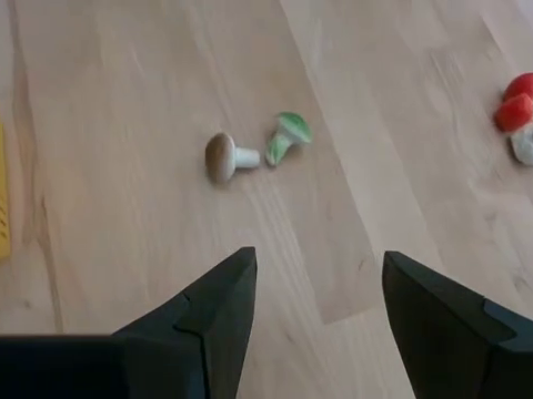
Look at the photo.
1. Tell me whether the jaws would still fall short of the brown mushroom located at (223, 157) once pushed 20 cm along their axis.
a: Yes
b: No
b
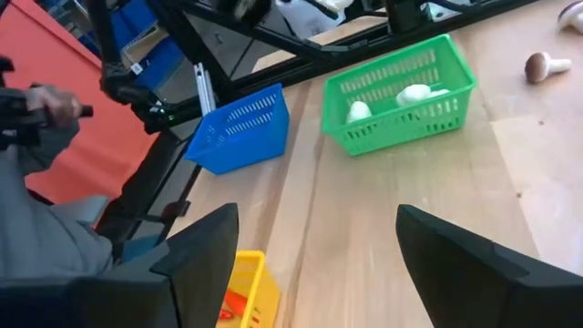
2. Tell me whether the jaws would still fall short of the green basket located at (401, 96) once pushed 40 cm along their axis.
a: Yes
b: No
b
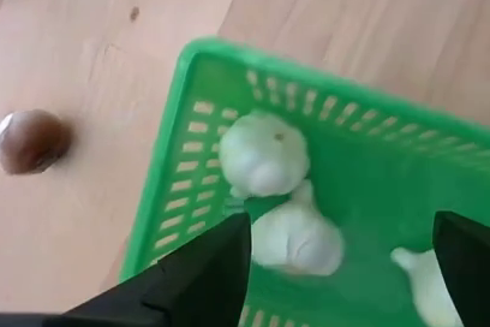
3. Tell me whether the jaws would still fall short of the brown mushroom once pushed 10 cm along their axis.
a: Yes
b: No
b
